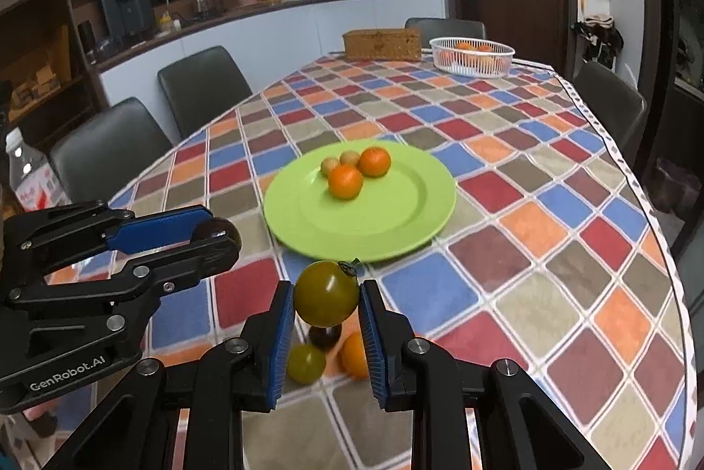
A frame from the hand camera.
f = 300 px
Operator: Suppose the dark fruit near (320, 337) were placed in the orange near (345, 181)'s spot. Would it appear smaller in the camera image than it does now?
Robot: yes
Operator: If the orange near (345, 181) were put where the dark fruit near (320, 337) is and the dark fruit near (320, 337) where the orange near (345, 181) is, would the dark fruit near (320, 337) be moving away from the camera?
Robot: yes
